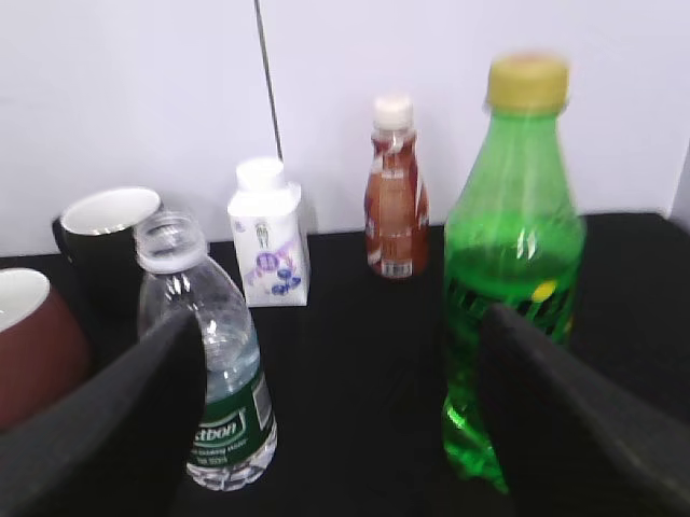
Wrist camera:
The lateral correction needed for the brown drink bottle is to the right.
In the pointing direction, the distance still to close between the jaws and the brown drink bottle is 296 mm.
